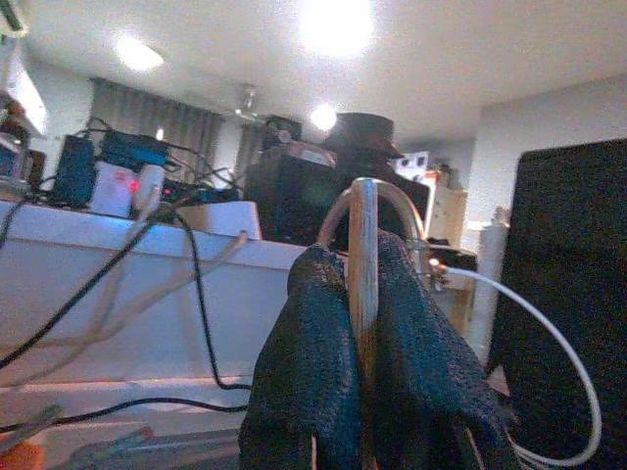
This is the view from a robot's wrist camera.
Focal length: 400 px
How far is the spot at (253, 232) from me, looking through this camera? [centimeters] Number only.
50.1
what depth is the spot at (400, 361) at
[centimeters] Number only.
6.1
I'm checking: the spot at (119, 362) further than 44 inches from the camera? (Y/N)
N.
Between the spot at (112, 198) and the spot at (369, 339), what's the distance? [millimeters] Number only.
495
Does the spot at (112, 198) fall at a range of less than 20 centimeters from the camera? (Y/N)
N.
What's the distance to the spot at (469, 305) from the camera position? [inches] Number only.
28.3
